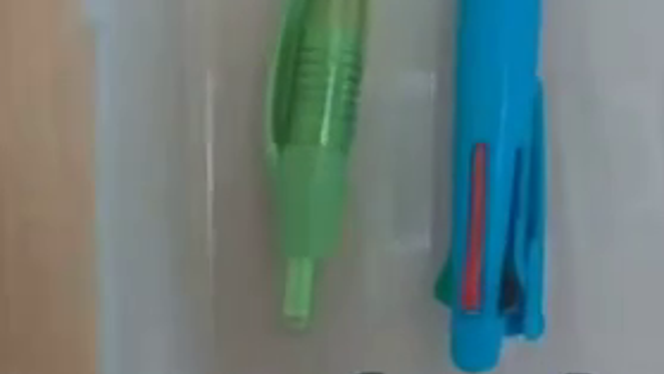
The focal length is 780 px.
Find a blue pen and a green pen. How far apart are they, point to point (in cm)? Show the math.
Blue pen: pixel (491, 275), depth ≈ 12.2 cm
Green pen: pixel (317, 60), depth ≈ 11.9 cm
Offset across the image ≈ 4.3 cm
Depth offset = 12.2 − 11.9 = 0.3 cm
Straight-line distance = √(offset across the image² + depth offset²) = √(4.3² + 0.3²) = 4.3 cm
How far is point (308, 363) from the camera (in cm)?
13.0
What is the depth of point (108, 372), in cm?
12.3
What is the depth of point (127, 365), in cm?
12.4
